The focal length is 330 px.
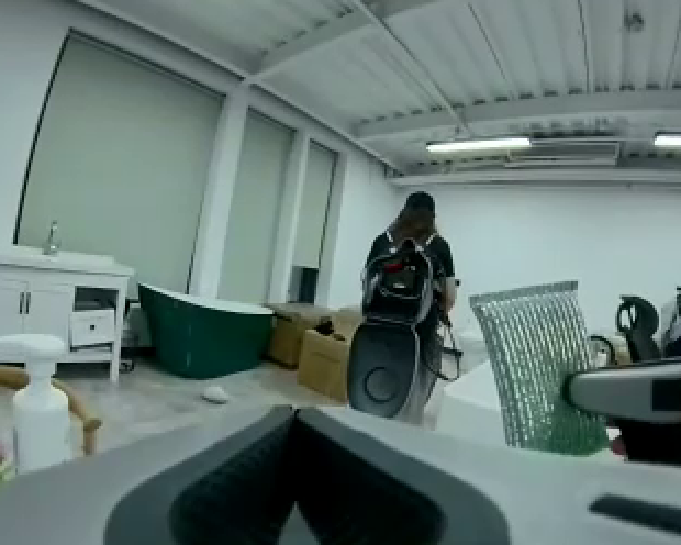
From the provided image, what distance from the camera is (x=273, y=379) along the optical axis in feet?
8.959

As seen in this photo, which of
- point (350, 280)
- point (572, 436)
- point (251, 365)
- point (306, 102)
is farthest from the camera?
point (350, 280)

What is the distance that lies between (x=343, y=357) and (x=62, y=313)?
2.000 metres

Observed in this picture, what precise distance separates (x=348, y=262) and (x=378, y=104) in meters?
2.162

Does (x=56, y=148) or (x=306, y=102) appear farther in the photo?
(x=306, y=102)

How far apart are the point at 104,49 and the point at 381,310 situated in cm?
291.5

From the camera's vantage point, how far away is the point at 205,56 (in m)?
2.429

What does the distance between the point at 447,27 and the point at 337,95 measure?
159.9 cm

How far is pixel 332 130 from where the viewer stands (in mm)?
4210

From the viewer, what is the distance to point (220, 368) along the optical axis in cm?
253.9

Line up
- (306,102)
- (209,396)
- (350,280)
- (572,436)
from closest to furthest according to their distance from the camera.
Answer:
(572,436) → (209,396) → (306,102) → (350,280)

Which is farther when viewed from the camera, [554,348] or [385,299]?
[385,299]

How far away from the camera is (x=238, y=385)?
8.010ft

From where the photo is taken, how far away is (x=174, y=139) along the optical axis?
2.622 m

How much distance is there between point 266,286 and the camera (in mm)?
3821

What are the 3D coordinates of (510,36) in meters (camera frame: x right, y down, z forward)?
(1.411, -1.826, 2.159)

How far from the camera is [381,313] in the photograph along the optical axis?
5.246 feet

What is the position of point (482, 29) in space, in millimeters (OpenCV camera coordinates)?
(1161, -1848, 2138)

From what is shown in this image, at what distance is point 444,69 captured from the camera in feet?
9.084

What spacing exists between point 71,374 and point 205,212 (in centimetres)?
183.6

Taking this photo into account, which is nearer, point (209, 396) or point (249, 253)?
point (209, 396)

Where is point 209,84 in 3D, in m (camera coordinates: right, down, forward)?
(-1.217, -1.807, 2.709)

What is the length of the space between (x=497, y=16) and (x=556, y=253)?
3.183 meters
